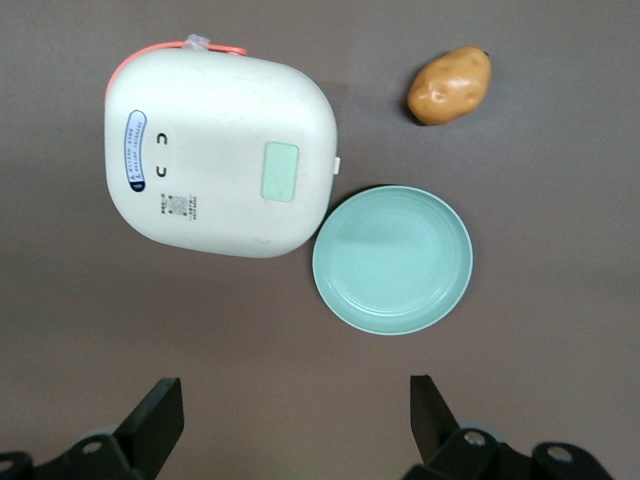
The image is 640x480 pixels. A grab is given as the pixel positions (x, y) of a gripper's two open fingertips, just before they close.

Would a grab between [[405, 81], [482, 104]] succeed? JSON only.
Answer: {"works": true}

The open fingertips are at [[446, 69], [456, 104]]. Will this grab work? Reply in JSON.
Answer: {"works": false, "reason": "too_narrow"}

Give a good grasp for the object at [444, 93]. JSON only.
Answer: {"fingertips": [[430, 51], [465, 124]]}

